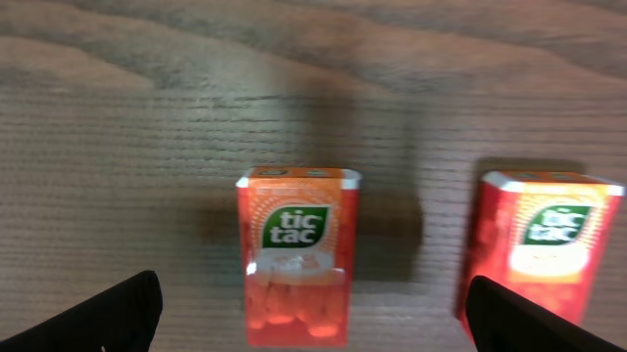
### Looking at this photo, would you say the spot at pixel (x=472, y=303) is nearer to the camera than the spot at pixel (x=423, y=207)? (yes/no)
Yes

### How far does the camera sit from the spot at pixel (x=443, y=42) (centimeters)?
10.3 cm

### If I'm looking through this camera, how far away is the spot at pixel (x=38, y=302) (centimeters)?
12.3 cm

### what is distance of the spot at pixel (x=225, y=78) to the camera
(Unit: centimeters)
10.5 cm

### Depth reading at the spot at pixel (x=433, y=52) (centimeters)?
10.3 cm

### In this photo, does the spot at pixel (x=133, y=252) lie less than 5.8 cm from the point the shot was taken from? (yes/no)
No

